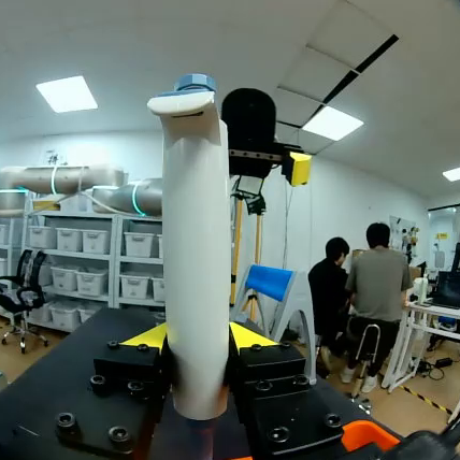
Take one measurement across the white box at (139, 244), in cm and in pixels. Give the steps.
Real size ≈ 25.8 cm
Edges: (126, 243), (152, 245)
Apparent size = sqrt((152 - 126)^2 + (245 - 243)^2) = 26 px
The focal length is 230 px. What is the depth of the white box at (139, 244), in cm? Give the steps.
Depth = focal length * real size / apparent size = 230 * 25.8 / 26 = 228.2 cm
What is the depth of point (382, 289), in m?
1.104
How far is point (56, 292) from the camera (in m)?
2.041
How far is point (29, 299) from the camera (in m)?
1.615
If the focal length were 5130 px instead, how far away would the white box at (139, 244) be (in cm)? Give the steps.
Depth = focal length * real size / apparent size = 5130 * 25.8 / 26 = 5090.5 cm
